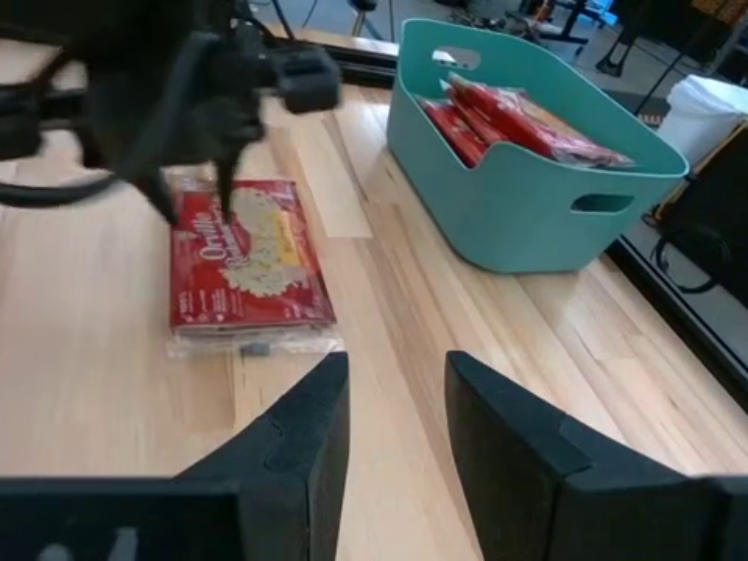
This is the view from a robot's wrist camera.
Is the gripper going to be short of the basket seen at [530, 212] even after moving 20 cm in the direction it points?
Yes.
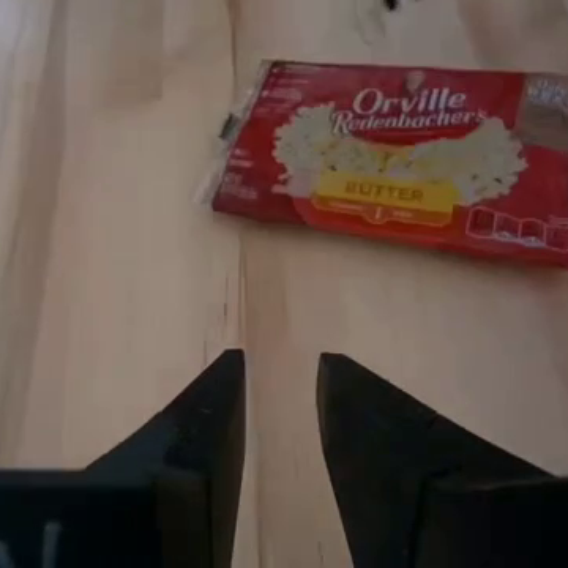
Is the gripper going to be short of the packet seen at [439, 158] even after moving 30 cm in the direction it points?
No.
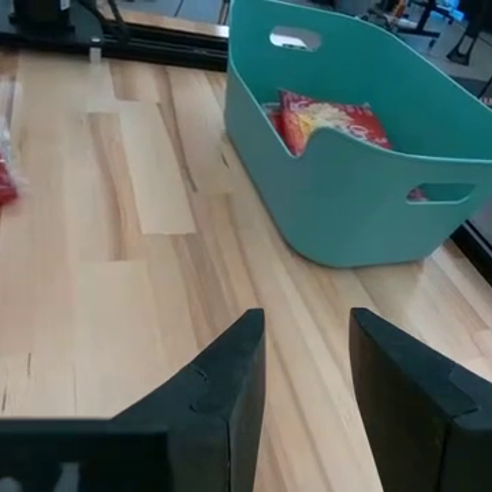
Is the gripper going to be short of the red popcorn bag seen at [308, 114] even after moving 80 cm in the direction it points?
No.
